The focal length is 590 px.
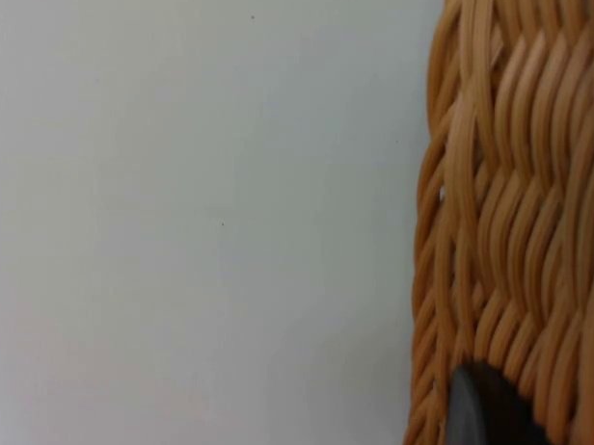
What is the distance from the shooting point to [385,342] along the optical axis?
0.270m

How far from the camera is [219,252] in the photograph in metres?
0.221

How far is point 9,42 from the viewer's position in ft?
0.579

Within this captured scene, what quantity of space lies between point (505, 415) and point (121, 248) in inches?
5.79

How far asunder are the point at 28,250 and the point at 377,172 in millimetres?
136

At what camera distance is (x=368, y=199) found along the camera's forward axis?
24.9 cm

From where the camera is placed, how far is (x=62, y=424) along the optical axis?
0.679 feet

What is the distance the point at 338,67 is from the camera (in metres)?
0.230

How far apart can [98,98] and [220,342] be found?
0.328ft

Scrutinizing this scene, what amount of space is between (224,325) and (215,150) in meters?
0.067

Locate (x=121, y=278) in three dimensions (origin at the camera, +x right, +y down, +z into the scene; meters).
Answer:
(-0.061, 0.020, 0.206)

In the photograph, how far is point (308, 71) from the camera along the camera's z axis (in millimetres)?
224

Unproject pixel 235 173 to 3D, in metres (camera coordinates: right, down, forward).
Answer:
(-0.023, -0.018, 0.218)

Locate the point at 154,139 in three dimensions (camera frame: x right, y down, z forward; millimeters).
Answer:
(-48, -28, 202)

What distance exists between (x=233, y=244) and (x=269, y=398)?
0.070 meters

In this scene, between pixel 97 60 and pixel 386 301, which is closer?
pixel 97 60

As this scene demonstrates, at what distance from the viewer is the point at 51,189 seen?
7.46 inches

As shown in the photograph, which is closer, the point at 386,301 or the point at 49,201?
the point at 49,201

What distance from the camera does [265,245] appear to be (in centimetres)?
23.0

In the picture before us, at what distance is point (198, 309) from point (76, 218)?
56mm

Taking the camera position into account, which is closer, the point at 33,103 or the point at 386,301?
the point at 33,103
